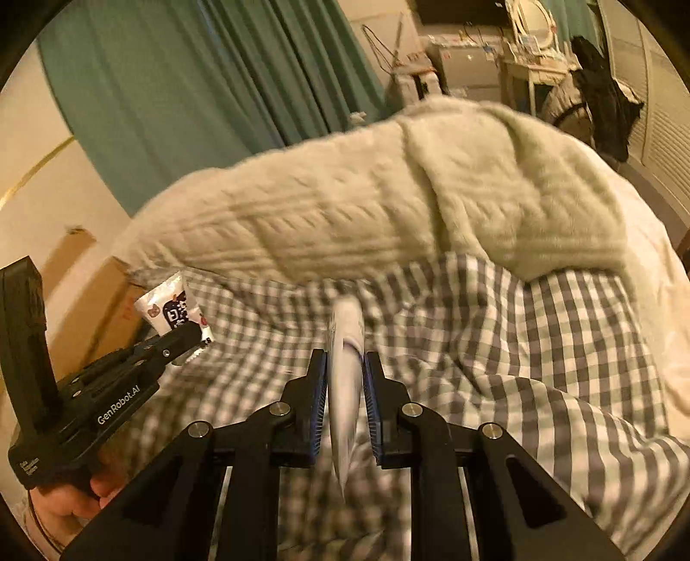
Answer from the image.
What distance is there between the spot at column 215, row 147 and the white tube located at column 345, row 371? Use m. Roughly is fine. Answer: It's about 1.58 m.
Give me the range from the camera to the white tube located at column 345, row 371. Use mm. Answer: The white tube located at column 345, row 371 sits about 105 mm away.
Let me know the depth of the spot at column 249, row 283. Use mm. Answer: Estimated at 304 mm.
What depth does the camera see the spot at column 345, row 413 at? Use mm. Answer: 95 mm from the camera.
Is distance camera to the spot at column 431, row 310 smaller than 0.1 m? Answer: No
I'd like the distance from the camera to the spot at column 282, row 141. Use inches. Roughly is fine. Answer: I'd say 77 in.
